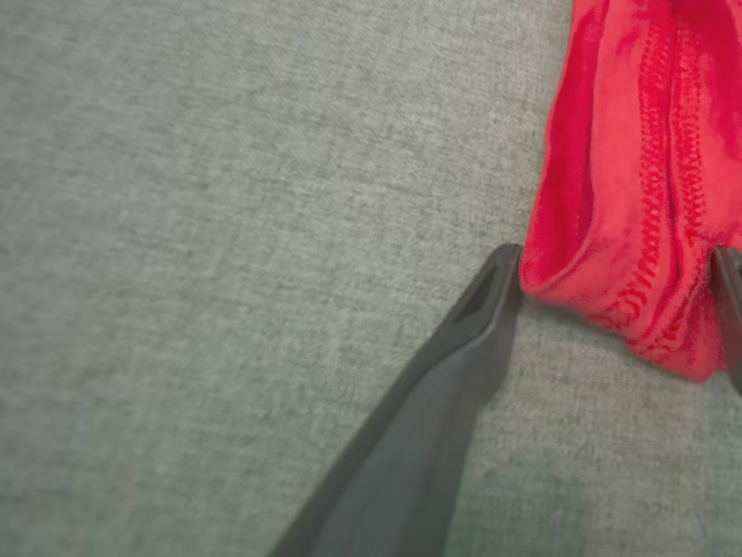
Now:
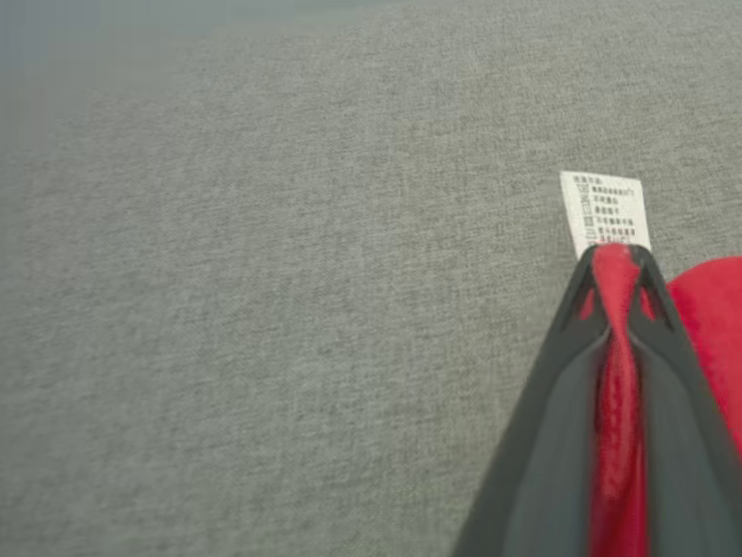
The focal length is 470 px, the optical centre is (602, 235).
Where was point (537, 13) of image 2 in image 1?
out of view
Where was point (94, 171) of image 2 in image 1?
out of view
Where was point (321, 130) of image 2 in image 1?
out of view
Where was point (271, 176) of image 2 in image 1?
out of view
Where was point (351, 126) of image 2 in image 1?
out of view
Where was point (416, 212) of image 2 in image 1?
out of view
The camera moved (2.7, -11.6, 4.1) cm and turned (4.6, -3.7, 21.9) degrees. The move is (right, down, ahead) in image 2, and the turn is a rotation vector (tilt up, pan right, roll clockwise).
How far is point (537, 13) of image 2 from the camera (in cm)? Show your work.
In image 1: out of view, so can't triangulate
Estimated depth: about 20.4 cm
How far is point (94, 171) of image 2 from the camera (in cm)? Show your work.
In image 1: out of view, so can't triangulate
Estimated depth: about 15.6 cm
